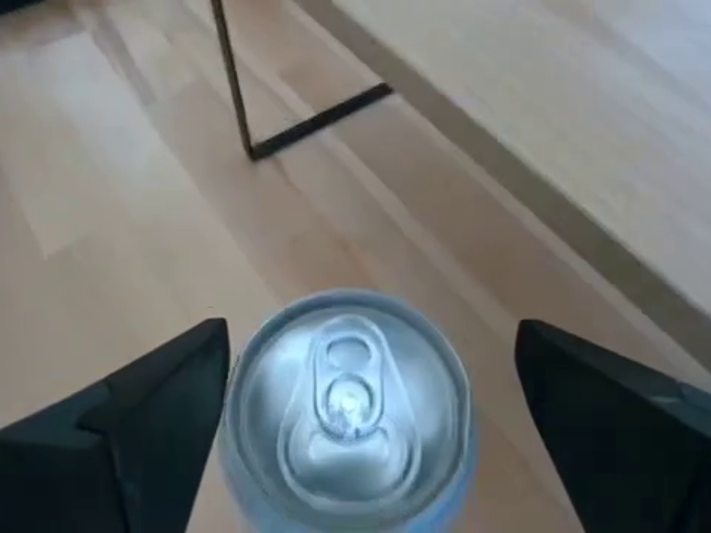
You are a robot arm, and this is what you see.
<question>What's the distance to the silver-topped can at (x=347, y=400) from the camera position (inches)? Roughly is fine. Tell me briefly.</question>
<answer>Seen from the camera, the silver-topped can at (x=347, y=400) lies at a depth of 4 inches.</answer>
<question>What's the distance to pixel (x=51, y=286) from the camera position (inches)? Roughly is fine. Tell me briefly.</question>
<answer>Seen from the camera, pixel (x=51, y=286) lies at a depth of 10 inches.</answer>
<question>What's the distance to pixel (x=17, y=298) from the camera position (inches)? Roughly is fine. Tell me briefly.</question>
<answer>Seen from the camera, pixel (x=17, y=298) lies at a depth of 10 inches.</answer>
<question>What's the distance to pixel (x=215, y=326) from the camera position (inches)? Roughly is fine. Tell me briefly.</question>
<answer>Seen from the camera, pixel (x=215, y=326) lies at a depth of 4 inches.</answer>
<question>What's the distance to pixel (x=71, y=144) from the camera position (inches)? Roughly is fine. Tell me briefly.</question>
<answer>Seen from the camera, pixel (x=71, y=144) lies at a depth of 12 inches.</answer>
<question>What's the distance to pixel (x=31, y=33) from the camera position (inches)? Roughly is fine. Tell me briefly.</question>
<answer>Seen from the camera, pixel (x=31, y=33) lies at a depth of 14 inches.</answer>
